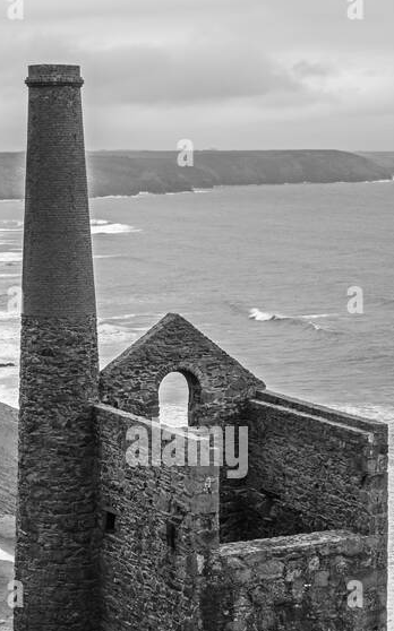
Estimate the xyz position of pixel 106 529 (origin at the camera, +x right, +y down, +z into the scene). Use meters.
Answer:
(-1.65, 3.92, 23.29)

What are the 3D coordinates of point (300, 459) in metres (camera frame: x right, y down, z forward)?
(1.92, 2.66, 23.66)

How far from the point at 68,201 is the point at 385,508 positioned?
7750mm

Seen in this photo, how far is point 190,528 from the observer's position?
793 inches

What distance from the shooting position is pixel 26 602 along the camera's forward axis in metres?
23.7

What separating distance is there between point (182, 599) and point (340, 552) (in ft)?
9.03

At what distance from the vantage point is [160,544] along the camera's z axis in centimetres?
2120

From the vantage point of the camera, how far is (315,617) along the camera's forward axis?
68.6 ft

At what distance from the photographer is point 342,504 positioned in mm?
22371

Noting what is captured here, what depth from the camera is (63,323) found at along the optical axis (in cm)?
2336

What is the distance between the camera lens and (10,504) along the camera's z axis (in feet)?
137

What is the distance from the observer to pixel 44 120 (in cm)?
2330

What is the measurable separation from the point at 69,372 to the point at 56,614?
4543mm

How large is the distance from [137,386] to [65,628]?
475 cm

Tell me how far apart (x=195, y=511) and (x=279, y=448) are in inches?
179

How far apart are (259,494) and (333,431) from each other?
2896 mm

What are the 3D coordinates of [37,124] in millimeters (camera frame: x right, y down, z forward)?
(-2807, -3318, 23337)

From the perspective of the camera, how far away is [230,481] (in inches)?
1000
